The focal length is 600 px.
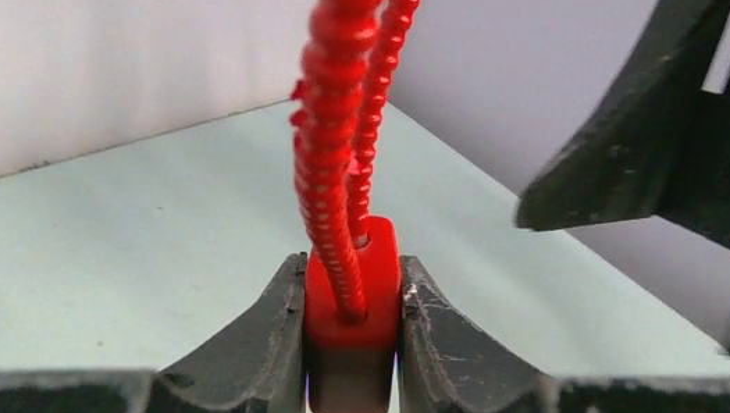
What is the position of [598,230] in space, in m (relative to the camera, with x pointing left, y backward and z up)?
(-0.335, -0.858, -0.034)

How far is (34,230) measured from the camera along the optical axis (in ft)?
1.975

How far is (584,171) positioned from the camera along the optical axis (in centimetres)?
19.1

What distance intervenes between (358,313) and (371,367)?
0.040 feet

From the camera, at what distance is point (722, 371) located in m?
0.701

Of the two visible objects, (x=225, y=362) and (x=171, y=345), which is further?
(x=171, y=345)

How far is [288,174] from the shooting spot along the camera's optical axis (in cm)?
77.6

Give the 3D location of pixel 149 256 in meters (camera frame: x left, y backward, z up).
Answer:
(0.221, -0.613, -0.051)

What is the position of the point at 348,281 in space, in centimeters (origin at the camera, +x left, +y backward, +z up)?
(0.3, -9.9, -1.2)

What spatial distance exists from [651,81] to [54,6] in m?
0.589

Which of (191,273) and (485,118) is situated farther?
(485,118)

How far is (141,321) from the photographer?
1.812 ft

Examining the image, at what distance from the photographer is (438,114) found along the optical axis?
3.283 ft

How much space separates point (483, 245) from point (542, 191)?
59.2 cm

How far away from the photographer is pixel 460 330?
96 mm

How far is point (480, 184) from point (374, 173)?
0.530 ft

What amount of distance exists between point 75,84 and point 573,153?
2.035 ft

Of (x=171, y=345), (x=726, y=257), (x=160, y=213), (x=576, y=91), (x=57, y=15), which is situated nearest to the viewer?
(x=171, y=345)

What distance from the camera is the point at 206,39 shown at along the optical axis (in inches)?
29.59

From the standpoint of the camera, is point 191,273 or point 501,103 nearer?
point 191,273

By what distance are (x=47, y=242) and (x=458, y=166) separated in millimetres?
556

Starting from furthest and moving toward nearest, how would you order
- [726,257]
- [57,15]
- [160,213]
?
[726,257] > [160,213] > [57,15]

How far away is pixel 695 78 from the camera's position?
0.668ft
